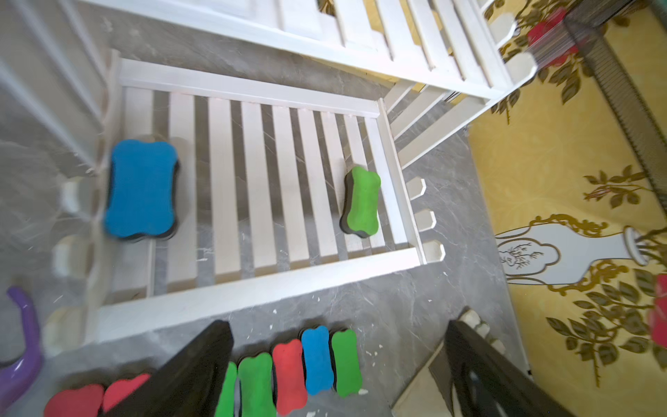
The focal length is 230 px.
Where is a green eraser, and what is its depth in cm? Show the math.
Pixel: (360, 223)
Edges: (358, 235), (365, 170)
Size in pixels = sqrt((365 - 358)**2 + (235 - 170)**2) = 65 px
Physical size ~ 6.9 cm
Distance = focal length * physical size / size in pixels = 230 * 6.9 / 65 = 24.4 cm
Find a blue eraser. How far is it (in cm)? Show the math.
Pixel: (144, 164)
Edges: (140, 237), (142, 142)
Size in pixels = sqrt((142 - 140)**2 + (237 - 142)**2) = 95 px
Physical size ~ 6.9 cm
Distance = focal length * physical size / size in pixels = 230 * 6.9 / 95 = 16.7 cm
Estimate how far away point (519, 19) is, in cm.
49.6
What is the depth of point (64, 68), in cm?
14.4
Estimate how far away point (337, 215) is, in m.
0.261
